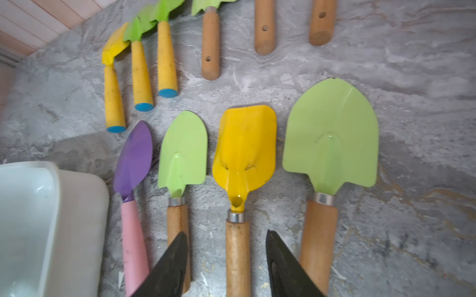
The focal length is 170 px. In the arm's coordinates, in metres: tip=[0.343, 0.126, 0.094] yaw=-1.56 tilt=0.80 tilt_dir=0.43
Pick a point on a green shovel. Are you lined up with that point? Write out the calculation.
Green shovel: at (182, 165)
Where the gripper would land if lowered vertically: (260, 220)
Gap right in the picture ≈ -0.086 m
Gap up in the picture ≈ 0.053 m
Picture right, in the arm's axes = (cos(yaw), sin(yaw)) = (cos(-1.56), sin(-1.56)) = (0.011, -1.000)
Picture up, in the arm's axes = (-sin(yaw), cos(yaw)) = (1.000, 0.011)
Move = gap right × picture right + gap up × picture up = -0.086 × (0.011, -1.000) + 0.053 × (1.000, 0.011) = (0.052, 0.087) m
Goal = tip + move = (0.343, 0.126) + (0.052, 0.087) = (0.395, 0.213) m
Length of the move = √(0.052² + 0.087²) = 0.101 m
Lined up (within 0.02 m)? 0.101 ≥ 0.02, so no
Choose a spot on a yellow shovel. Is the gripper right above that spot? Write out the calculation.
Yellow shovel: at (116, 45)
Where the gripper would land if lowered vertically: (260, 220)
Gap right in the picture ≈ -0.222 m
Gap up in the picture ≈ 0.243 m
Picture right, in the arm's axes = (cos(yaw), sin(yaw)) = (cos(-1.56), sin(-1.56)) = (0.011, -1.000)
Picture up, in the arm's axes = (-sin(yaw), cos(yaw)) = (1.000, 0.011)
Move = gap right × picture right + gap up × picture up = -0.222 × (0.011, -1.000) + 0.243 × (1.000, 0.011) = (0.241, 0.225) m
Goal = tip + move = (0.343, 0.126) + (0.241, 0.225) = (0.584, 0.351) m
Length of the move = √(0.241² + 0.225²) = 0.330 m
Lined up (within 0.02 m)? 0.330 ≥ 0.02, so no
